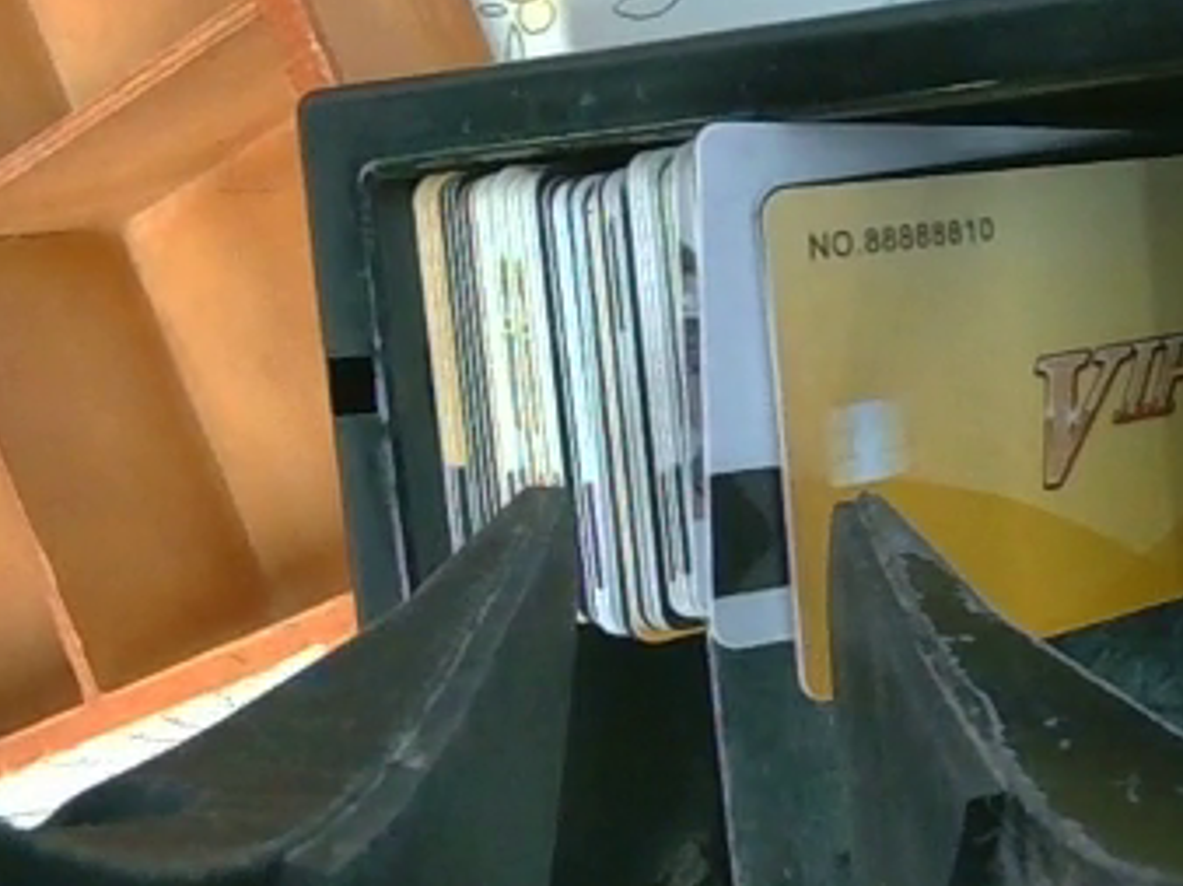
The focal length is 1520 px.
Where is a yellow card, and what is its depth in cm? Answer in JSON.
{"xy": [1048, 323], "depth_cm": 16.7}
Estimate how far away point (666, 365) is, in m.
0.166
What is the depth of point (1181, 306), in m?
0.176
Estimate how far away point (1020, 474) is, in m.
0.165
